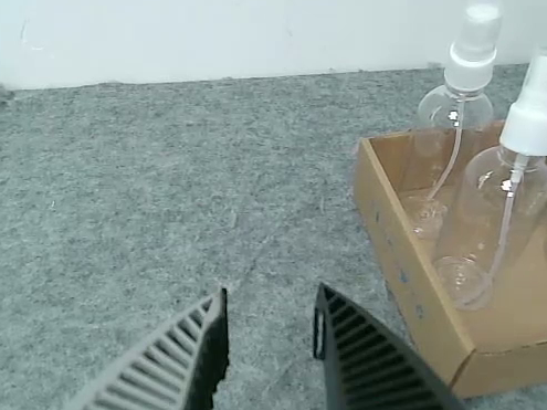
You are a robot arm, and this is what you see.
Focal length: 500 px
**Question:** Give me the range from the camera to the point at (x=364, y=158). In millimetres, please. A rough figure will do.
**Answer:** 341

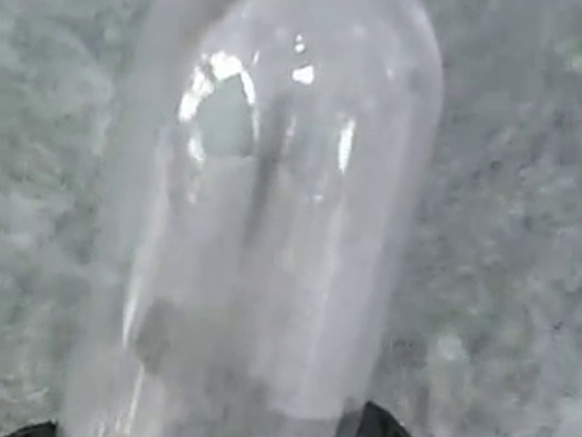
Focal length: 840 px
**Question:** Give me the range from the camera to the point at (x=28, y=393). In millimetres, please. A rough figure will do.
**Answer:** 140

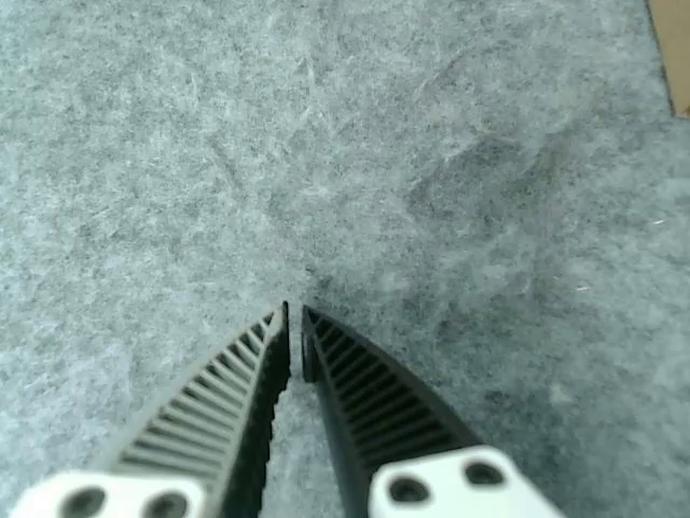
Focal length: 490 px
**Question:** Give me the range from the camera to the point at (x=594, y=195). In millimetres, please. A rough figure will do.
**Answer:** 147

